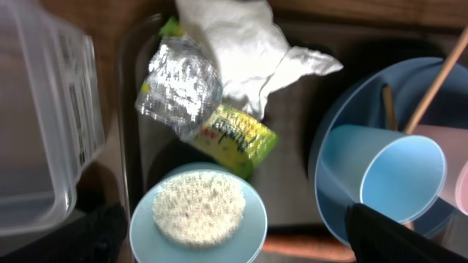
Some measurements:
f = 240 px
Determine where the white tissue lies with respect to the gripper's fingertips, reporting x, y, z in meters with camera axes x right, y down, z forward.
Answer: 0.022, -0.093, 0.115
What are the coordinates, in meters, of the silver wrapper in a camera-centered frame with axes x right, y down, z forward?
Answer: -0.049, -0.027, 0.206
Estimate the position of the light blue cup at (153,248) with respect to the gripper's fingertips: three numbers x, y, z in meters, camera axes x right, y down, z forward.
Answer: -0.078, 0.078, 0.130
